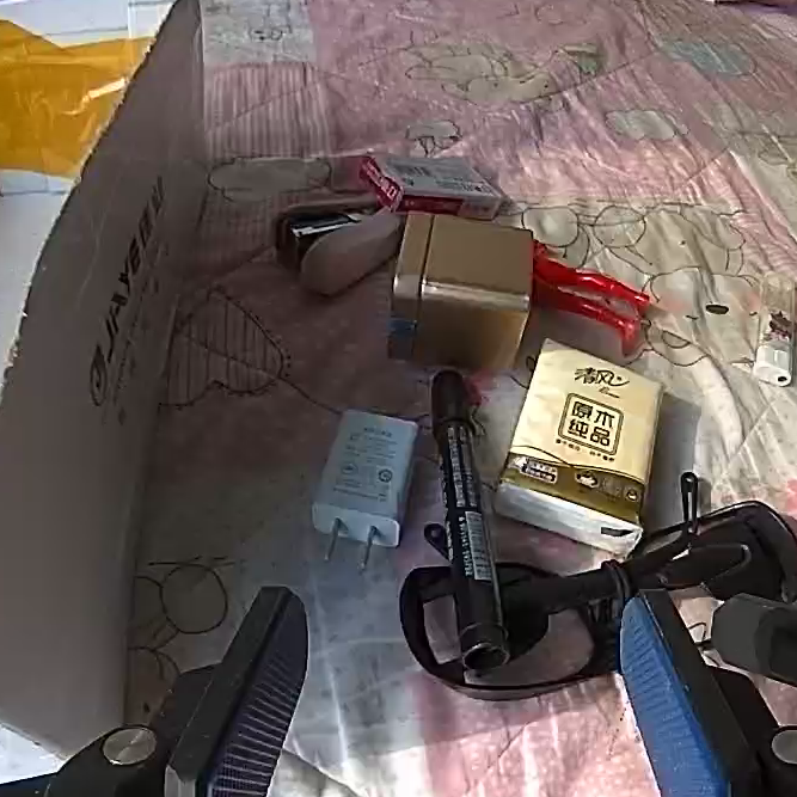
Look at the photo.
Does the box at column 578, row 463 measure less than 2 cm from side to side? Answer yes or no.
No

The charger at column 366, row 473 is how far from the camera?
255 mm

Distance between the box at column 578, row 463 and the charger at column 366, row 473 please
76 mm

